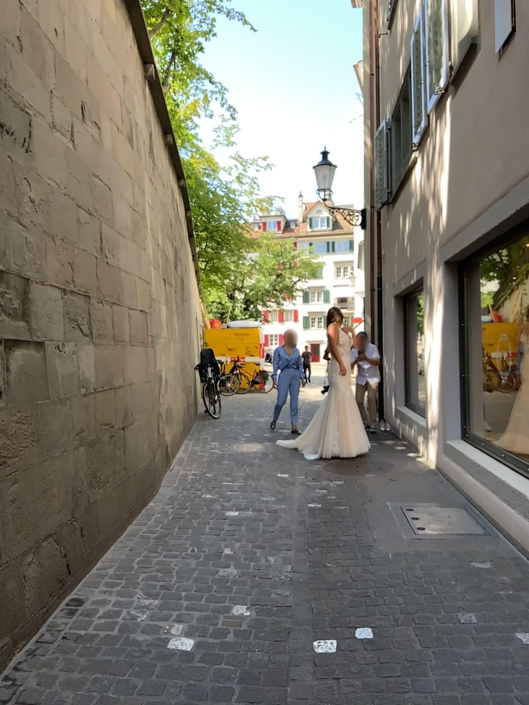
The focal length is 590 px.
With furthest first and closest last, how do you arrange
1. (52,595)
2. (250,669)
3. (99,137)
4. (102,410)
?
(99,137) → (102,410) → (52,595) → (250,669)

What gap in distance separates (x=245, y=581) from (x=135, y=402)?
6.36 feet

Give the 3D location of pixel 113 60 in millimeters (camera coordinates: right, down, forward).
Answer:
(-1279, -2430, 4961)

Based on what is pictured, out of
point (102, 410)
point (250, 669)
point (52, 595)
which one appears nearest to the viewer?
point (250, 669)

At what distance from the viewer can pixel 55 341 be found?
10.2ft

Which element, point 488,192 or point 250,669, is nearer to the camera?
point 250,669

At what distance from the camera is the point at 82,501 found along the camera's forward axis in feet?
11.1

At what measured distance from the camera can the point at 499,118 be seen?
12.5ft

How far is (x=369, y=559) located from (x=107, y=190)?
3.12m

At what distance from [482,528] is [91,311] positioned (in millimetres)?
2990

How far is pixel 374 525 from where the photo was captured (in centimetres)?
415

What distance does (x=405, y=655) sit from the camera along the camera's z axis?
2467mm

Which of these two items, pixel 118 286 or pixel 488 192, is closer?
pixel 488 192

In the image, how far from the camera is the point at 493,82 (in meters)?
3.88

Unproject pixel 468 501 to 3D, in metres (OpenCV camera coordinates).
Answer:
(1.59, 1.18, 4.64)

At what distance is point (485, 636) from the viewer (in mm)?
2584

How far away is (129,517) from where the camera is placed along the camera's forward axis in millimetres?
4328

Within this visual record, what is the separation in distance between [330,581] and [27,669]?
1.57 m

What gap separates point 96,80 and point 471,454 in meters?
3.96

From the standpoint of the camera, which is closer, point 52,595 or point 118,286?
point 52,595

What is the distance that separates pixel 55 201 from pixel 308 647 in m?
2.59

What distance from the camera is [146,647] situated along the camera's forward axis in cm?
259

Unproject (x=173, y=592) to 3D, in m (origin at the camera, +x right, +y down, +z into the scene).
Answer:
(-0.49, 1.28, 3.14)
